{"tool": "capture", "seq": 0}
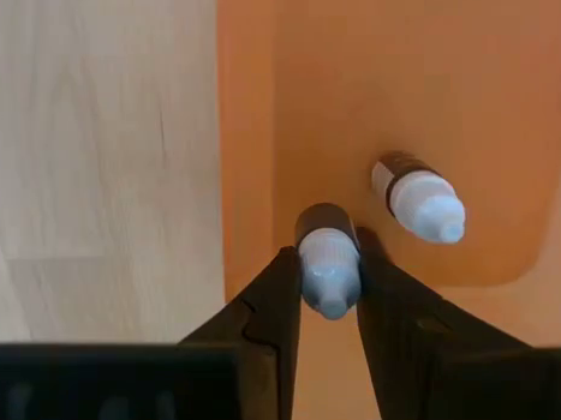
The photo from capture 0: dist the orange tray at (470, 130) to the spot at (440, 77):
2.2 centimetres.
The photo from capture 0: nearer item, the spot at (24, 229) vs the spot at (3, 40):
The spot at (3, 40).
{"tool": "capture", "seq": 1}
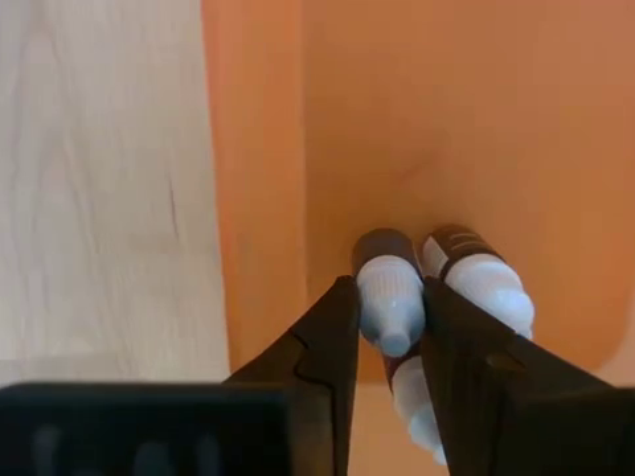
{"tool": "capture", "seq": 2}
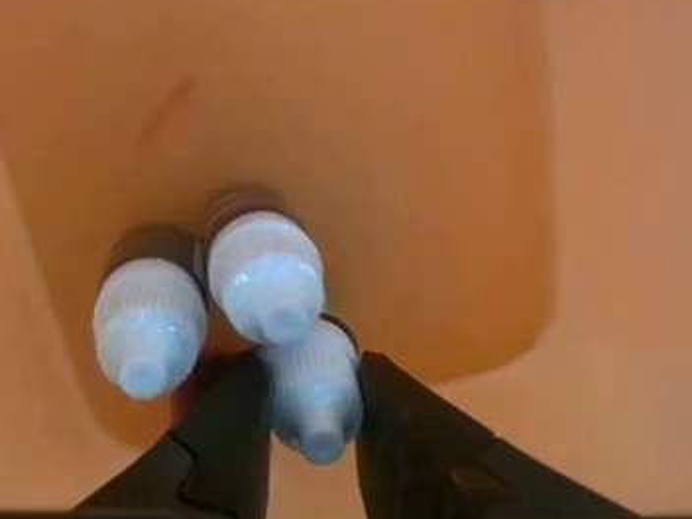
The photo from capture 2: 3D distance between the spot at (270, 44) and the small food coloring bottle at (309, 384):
6.3 centimetres.
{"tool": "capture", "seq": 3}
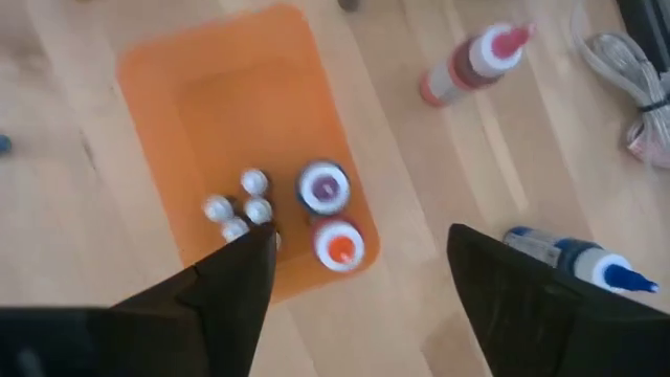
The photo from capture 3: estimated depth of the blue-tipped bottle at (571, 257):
22.9 centimetres.
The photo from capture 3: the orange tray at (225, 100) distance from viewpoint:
27.9 centimetres.
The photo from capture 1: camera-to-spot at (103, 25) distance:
11.1 centimetres.
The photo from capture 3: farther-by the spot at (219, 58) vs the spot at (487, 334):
19.3 centimetres.
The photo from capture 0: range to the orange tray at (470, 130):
13.5 centimetres.
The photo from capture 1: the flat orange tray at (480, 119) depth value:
11.6 centimetres.
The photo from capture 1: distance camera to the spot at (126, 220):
12.6 centimetres.
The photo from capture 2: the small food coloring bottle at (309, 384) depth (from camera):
9.8 centimetres.
